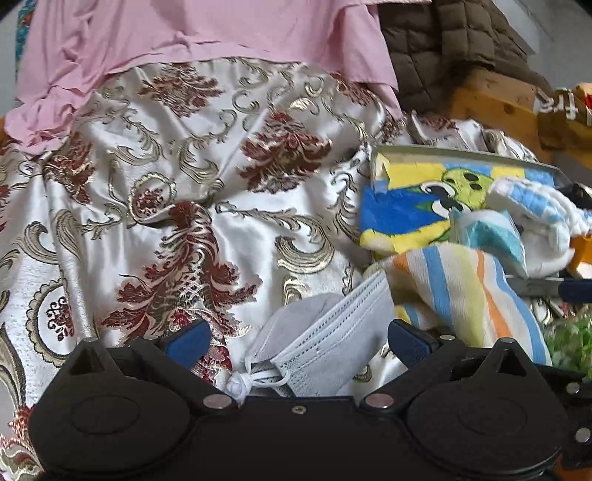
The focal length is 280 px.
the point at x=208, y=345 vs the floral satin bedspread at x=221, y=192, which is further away The floral satin bedspread at x=221, y=192
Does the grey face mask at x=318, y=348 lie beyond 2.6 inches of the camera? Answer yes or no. Yes
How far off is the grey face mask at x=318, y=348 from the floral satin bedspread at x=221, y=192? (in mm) Roughly 248 millimetres
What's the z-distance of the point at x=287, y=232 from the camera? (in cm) Roughly 27.0 centimetres
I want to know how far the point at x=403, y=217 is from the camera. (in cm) Roughly 30.7 centimetres
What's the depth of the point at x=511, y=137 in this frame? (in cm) Roughly 39.8 centimetres
